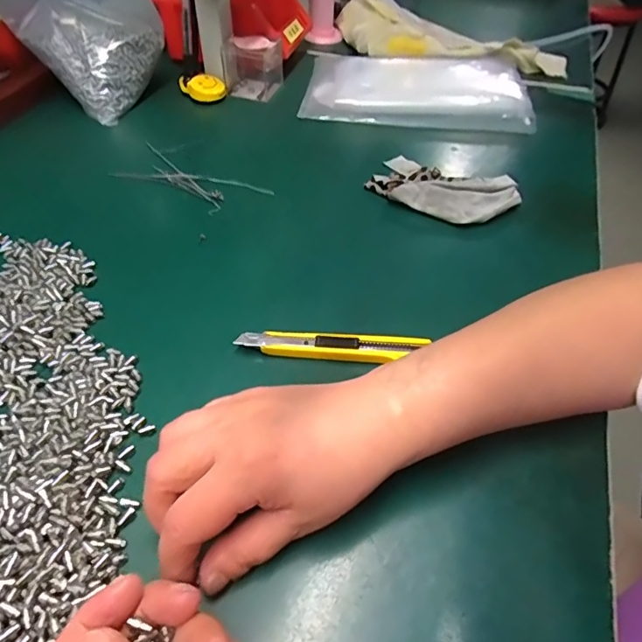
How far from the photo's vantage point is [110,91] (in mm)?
557

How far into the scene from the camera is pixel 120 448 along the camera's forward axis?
0.289 m

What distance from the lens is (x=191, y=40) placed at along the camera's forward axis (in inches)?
23.51

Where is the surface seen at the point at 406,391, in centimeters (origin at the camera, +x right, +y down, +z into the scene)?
(4.3, 3.6, 25.0)

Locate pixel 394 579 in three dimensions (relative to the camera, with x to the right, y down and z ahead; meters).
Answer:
(0.036, 0.126, 0.243)

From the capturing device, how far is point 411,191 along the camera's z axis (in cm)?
44.3

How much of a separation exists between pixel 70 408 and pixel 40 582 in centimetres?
9.8

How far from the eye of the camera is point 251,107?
0.601 m

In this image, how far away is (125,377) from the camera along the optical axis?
31.9 centimetres

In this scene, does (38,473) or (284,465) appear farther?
(38,473)

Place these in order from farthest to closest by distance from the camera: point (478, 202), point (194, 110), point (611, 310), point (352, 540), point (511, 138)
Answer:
point (194, 110) > point (511, 138) > point (478, 202) > point (611, 310) > point (352, 540)

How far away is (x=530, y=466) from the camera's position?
11.08 inches

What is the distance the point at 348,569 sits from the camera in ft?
0.807

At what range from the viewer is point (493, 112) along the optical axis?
564mm

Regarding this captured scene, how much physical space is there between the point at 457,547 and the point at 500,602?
30mm

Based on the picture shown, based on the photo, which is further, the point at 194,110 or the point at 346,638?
the point at 194,110

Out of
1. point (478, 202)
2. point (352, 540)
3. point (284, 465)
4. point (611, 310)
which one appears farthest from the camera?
point (478, 202)

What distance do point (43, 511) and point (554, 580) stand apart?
257 mm

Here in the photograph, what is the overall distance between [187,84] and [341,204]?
23.9 centimetres

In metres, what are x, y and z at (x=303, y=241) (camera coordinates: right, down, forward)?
(-0.023, -0.100, 0.629)

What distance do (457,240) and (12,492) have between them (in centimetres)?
37.9

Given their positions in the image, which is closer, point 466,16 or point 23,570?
point 23,570

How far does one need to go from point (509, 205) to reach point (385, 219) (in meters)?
0.140
